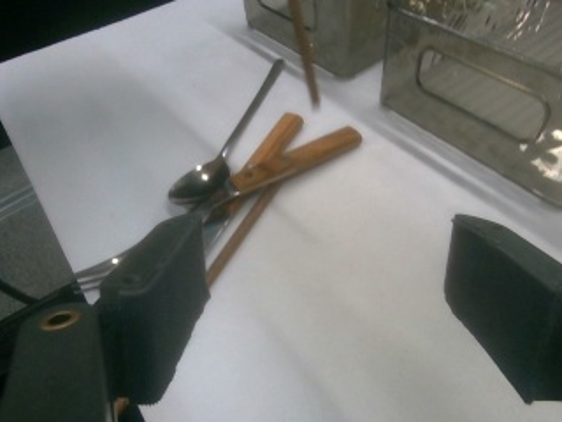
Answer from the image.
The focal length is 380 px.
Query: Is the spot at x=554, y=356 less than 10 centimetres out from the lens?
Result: Yes
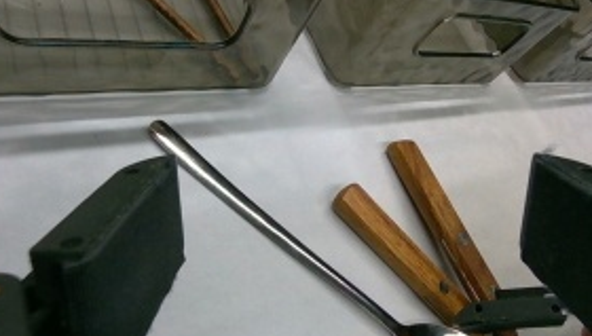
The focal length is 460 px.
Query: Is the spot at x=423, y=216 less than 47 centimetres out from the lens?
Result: Yes
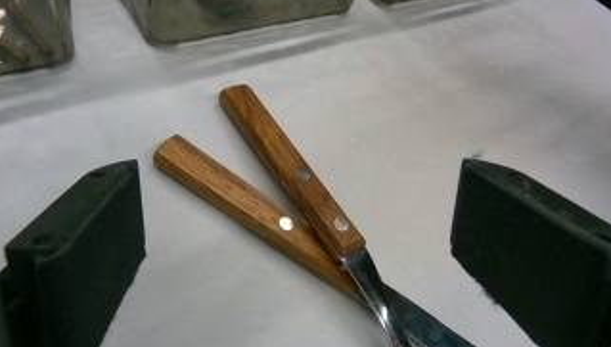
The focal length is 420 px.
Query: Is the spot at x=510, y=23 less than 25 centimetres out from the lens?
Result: No
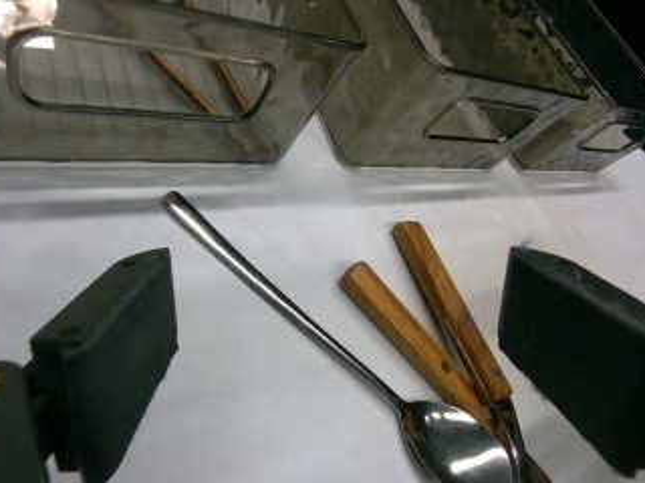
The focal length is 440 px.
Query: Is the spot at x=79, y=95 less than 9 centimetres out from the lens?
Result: No
